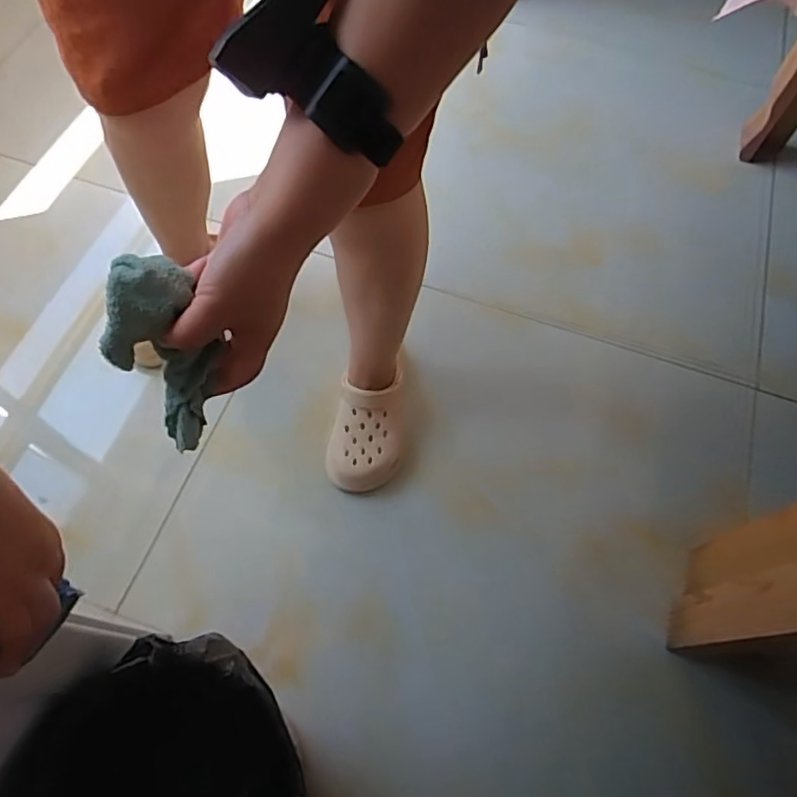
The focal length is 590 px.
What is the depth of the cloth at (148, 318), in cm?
37.9
